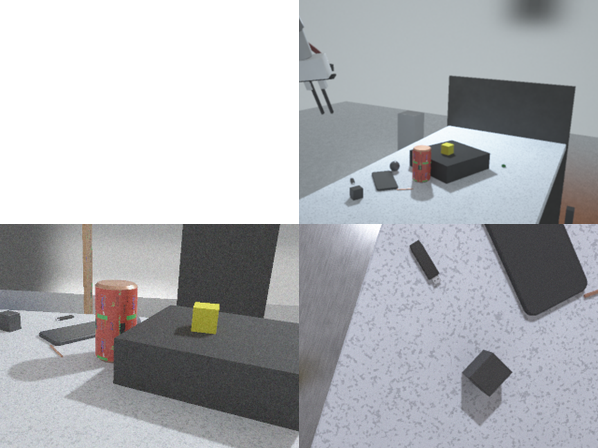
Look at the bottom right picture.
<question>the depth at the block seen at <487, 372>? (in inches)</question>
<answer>Maybe 14.4 inches.</answer>
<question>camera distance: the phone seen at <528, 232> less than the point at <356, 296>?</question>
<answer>Yes.</answer>
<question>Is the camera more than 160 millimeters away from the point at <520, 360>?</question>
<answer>Yes.</answer>
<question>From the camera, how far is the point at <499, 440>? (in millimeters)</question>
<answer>I'd estimate 409 millimeters.</answer>
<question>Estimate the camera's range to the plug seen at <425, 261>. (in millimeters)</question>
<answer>I'd say 378 millimeters.</answer>
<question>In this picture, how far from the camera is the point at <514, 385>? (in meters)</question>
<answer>0.409 meters.</answer>
